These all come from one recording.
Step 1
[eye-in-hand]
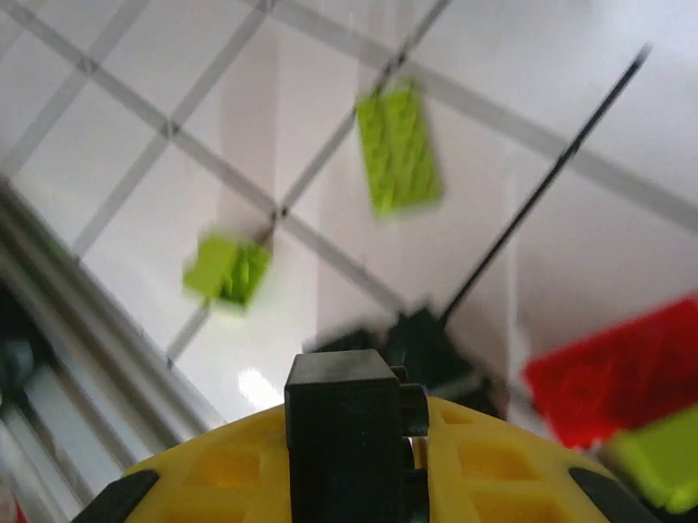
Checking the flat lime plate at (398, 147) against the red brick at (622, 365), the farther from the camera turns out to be the flat lime plate.
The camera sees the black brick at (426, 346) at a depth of 16.0 centimetres.
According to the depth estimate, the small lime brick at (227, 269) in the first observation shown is 19.5 centimetres from the camera.
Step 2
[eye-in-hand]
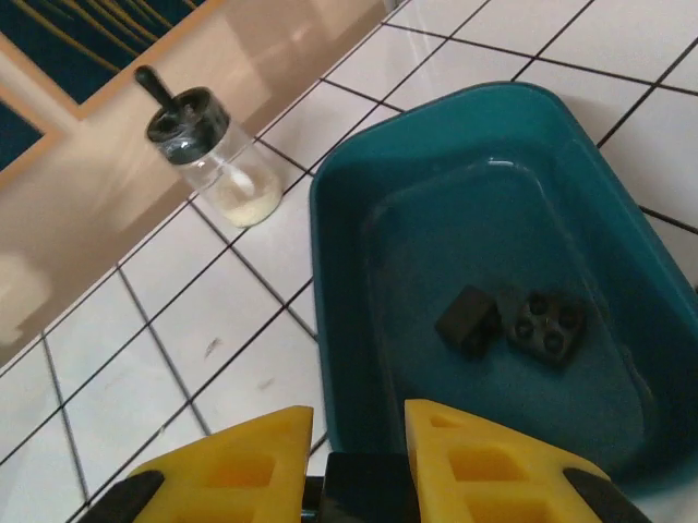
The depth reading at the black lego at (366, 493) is 7.1 centimetres.
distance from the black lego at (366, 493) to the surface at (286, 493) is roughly 1.7 centimetres
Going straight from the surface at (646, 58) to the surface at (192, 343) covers 41.7 centimetres.
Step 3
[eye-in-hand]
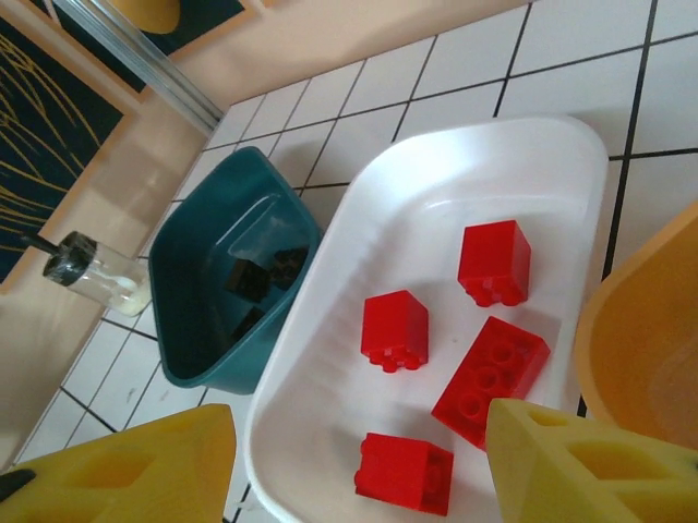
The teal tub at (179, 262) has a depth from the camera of 46.8 centimetres.
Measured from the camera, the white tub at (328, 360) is 28.9 centimetres away.
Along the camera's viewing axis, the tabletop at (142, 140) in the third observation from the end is 26.9 centimetres out.
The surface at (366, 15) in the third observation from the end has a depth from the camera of 24.1 centimetres.
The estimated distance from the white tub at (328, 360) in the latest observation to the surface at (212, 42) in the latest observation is 54.3 centimetres.
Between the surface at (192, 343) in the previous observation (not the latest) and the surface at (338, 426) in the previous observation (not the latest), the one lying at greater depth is the surface at (192, 343) in the previous observation (not the latest).
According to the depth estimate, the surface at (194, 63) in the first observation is 27.1 centimetres from the camera.
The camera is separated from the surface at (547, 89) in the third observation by 33.3 centimetres.
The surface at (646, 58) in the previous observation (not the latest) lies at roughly 32.3 centimetres from the camera.
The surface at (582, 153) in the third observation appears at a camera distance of 22.1 centimetres.
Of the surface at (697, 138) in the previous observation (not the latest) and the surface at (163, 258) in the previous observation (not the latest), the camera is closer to the surface at (697, 138) in the previous observation (not the latest).
